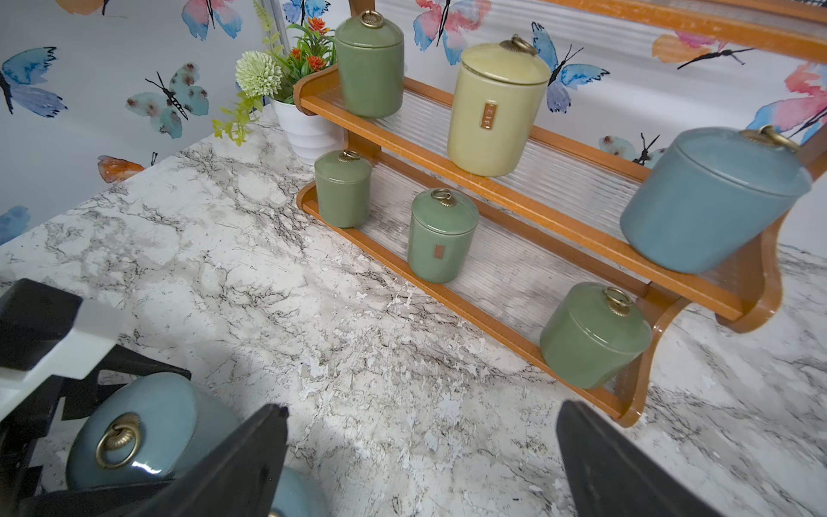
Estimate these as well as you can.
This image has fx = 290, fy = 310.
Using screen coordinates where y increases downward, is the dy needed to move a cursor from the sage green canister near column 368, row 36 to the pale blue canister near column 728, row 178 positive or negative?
positive
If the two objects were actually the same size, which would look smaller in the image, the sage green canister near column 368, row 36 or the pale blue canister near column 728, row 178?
the sage green canister
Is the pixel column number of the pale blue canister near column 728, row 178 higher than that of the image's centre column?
yes
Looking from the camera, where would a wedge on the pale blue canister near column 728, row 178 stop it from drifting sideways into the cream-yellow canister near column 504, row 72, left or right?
left
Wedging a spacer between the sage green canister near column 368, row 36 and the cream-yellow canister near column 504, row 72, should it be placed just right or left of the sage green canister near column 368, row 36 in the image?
right
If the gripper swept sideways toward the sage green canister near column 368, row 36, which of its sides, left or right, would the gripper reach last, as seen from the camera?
left
